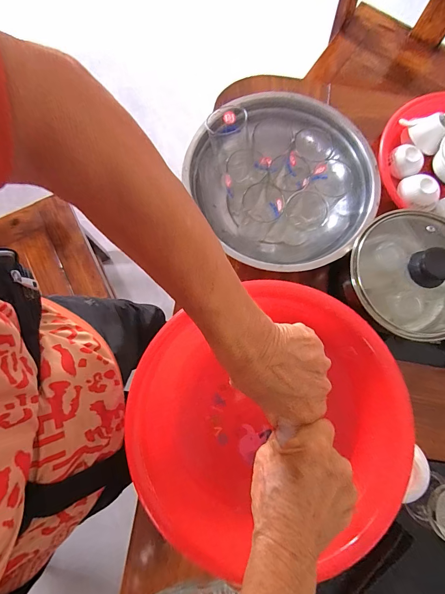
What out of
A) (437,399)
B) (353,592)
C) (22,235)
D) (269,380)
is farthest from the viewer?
(22,235)

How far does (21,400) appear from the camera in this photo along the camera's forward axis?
0.26 meters

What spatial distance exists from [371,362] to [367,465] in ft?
0.37

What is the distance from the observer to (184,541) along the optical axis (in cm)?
32.8

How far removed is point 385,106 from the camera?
551mm

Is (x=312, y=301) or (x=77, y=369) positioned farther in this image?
(x=312, y=301)

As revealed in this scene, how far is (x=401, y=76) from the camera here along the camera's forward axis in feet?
3.35

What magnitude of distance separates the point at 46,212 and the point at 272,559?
0.89 m

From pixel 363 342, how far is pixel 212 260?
0.25m

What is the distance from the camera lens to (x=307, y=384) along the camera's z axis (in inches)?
9.87

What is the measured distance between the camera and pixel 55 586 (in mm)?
1005

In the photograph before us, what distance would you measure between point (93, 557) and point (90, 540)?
4.8 cm

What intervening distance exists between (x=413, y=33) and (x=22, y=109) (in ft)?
4.31

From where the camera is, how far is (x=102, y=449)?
344mm

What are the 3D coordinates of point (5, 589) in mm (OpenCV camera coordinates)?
(-213, 287, 313)

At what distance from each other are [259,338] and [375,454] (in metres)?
0.23

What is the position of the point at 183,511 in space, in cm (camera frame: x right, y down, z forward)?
(-4.2, 23.3, 34.6)

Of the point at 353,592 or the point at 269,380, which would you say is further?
the point at 353,592

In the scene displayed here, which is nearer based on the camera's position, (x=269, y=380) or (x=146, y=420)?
(x=269, y=380)

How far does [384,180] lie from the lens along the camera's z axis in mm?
494

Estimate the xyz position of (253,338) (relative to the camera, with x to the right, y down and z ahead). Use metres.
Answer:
(0.023, 0.031, 0.238)

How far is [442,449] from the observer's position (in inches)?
17.11

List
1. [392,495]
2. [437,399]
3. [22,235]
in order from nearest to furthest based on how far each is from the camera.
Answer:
[392,495] → [437,399] → [22,235]
